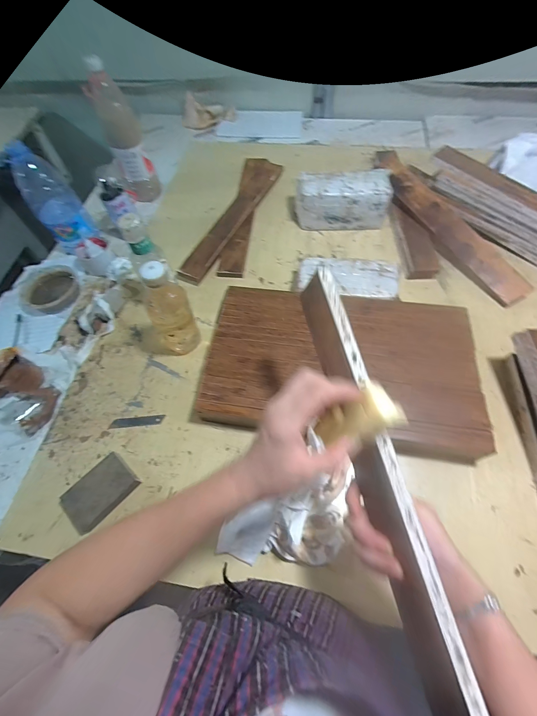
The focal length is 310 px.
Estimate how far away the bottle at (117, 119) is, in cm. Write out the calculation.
Edges: (89, 56), (152, 202)
Real span ≈ 40.6 cm
Span in pixels = √((152 − 89)² + (202 − 56)²) = 159 px
Depth = focal length × real span / span in pixels = 310 × 40.6 / 159 = 79.2 cm
